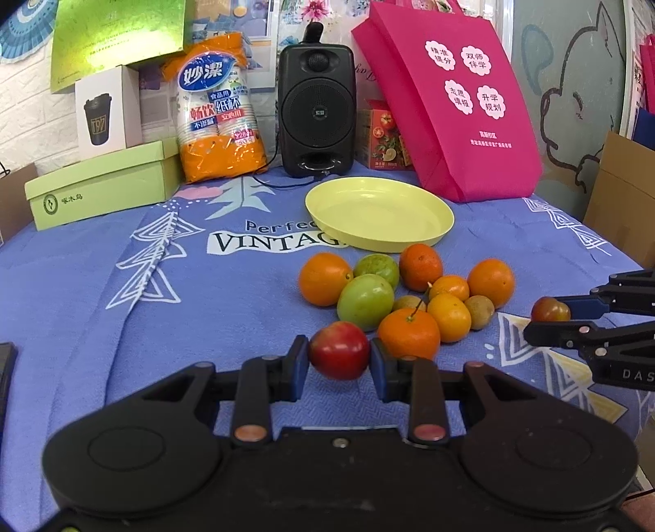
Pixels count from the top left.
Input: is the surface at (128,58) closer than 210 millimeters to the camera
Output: no
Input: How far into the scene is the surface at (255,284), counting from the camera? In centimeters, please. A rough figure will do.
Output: The camera is 26 centimeters from the surface at (255,284).
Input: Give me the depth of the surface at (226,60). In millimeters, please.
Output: 402 millimeters from the camera.
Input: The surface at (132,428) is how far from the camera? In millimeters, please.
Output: Around 52 millimeters.
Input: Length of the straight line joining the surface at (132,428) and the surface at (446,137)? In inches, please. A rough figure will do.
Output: Close to 19 inches.
